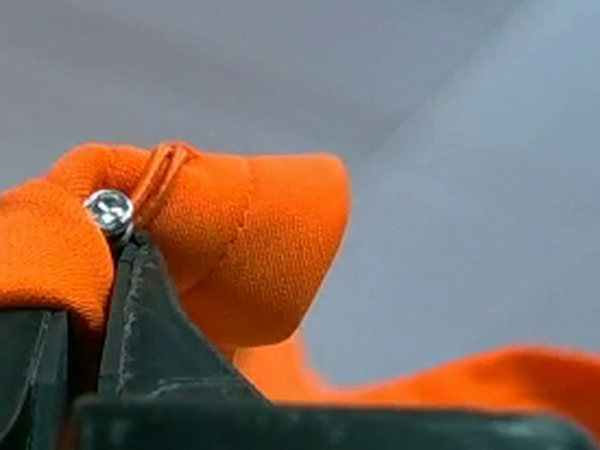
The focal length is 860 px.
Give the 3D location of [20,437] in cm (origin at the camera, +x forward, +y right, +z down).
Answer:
(6.8, -2.3, 1.7)

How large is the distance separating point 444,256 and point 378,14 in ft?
0.96

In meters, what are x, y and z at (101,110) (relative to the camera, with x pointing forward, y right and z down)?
(0.783, -0.185, -0.107)

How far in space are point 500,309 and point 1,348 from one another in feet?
2.98

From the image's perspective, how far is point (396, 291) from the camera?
41.07 inches

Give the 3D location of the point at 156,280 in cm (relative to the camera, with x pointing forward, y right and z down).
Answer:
(11.9, -2.0, 0.8)

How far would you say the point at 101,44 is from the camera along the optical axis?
28.34 inches

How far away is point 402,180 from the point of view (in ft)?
3.45

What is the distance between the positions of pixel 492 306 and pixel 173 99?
16.13 inches

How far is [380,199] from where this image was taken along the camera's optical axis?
3.506ft

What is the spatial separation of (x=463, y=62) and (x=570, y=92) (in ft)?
0.38

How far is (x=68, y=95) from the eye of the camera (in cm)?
74.6

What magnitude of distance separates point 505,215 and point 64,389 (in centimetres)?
91.1

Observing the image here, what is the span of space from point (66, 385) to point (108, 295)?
0.02 m

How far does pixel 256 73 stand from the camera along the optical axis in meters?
0.85

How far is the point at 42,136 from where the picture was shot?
0.77 metres

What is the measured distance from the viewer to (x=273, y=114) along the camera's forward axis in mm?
916

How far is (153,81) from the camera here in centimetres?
78.7
